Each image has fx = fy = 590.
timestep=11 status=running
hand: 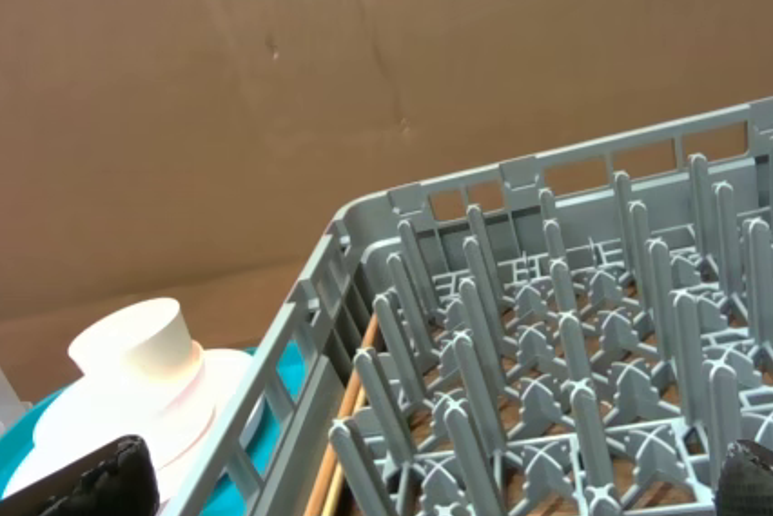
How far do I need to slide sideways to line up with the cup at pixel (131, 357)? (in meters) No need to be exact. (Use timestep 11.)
0.20m to the left

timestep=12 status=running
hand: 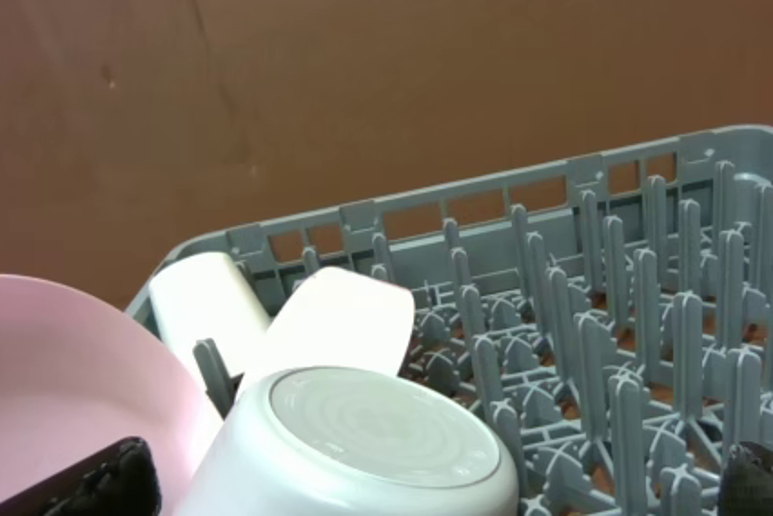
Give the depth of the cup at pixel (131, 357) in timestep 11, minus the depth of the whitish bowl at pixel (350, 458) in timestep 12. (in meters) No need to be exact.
0.21m

